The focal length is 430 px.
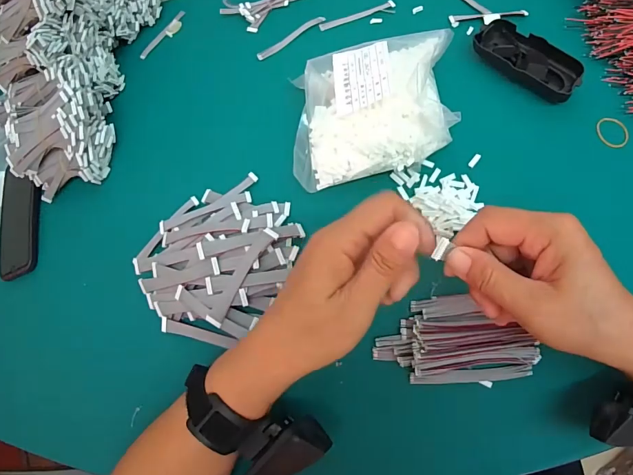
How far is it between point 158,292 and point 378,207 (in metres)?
0.21

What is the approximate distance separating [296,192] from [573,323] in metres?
0.25

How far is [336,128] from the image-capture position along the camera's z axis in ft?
1.10

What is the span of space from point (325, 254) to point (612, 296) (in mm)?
156

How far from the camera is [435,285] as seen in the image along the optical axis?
0.31 m

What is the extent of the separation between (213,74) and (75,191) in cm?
21.1

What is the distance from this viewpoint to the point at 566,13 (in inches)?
14.03

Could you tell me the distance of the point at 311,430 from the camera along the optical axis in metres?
0.26

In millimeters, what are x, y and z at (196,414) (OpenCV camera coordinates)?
(-79, 110, 242)

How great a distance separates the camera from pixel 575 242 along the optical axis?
18.5 cm

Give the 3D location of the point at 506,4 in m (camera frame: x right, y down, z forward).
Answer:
(0.202, -0.258, 0.382)

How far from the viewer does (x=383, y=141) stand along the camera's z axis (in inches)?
12.47

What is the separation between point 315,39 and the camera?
42.6 centimetres

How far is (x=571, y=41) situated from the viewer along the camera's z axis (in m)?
0.34

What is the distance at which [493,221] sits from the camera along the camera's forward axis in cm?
21.3

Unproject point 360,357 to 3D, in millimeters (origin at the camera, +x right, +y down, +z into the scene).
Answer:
(30, 89, 305)
